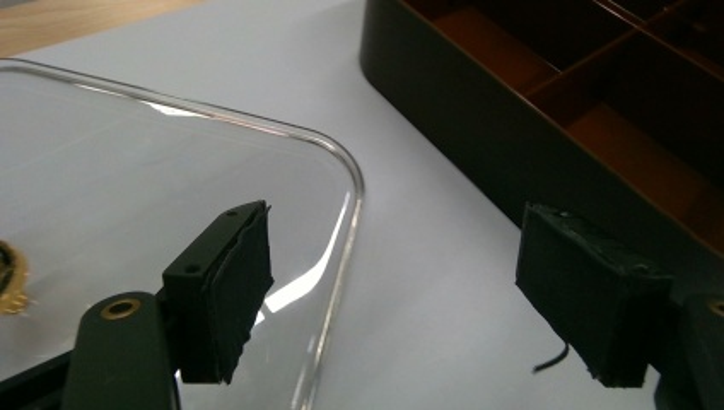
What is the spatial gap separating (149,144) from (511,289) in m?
0.205

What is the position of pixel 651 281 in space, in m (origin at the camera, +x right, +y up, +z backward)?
(0.049, -0.013, -0.062)

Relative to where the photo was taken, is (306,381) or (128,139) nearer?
(306,381)

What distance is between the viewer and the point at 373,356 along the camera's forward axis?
159 mm

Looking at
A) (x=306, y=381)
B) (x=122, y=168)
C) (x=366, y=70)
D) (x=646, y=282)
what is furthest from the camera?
(x=366, y=70)

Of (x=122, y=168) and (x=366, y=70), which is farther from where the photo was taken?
(x=366, y=70)

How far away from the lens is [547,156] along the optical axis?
0.537 ft

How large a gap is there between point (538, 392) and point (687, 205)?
5.99 inches

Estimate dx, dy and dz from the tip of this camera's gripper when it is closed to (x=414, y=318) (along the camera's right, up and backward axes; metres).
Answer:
(0.014, -0.044, -0.055)

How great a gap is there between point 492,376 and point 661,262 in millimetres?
81

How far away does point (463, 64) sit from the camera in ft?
0.578

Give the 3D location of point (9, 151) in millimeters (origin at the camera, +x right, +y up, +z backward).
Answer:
(-183, 28, -191)

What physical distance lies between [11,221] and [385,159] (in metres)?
0.185

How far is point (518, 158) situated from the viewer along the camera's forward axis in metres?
0.176

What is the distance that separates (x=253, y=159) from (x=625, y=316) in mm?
181

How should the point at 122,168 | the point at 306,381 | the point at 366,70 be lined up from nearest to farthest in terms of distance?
the point at 306,381, the point at 122,168, the point at 366,70

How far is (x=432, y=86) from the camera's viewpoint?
0.199m

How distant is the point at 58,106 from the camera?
20.8 cm

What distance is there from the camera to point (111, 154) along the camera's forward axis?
19.6cm

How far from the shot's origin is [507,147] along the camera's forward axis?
17.8 centimetres

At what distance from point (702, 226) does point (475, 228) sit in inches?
5.32

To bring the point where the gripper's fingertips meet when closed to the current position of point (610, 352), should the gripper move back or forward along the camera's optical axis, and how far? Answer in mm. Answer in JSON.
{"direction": "back", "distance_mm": 47}

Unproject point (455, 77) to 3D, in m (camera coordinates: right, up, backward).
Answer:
(0.046, 0.064, -0.185)

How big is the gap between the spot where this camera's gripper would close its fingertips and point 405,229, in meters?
0.079

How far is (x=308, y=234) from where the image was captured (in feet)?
0.604

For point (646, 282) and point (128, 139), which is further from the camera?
point (128, 139)

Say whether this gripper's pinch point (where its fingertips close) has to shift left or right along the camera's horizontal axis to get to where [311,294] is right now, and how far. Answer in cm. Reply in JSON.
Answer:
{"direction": "left", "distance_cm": 3.3}
